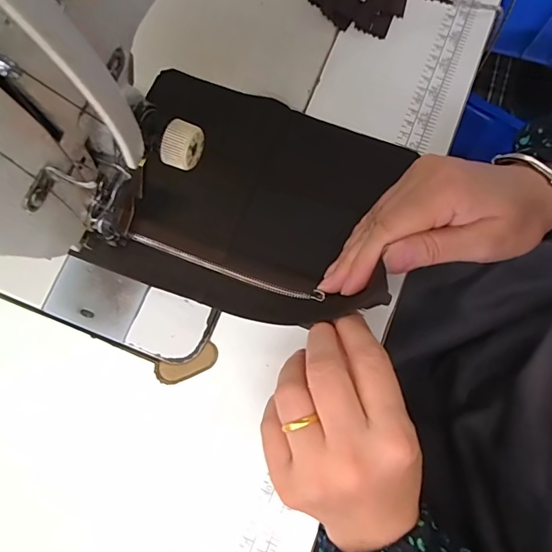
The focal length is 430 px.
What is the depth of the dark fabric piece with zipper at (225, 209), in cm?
29.3
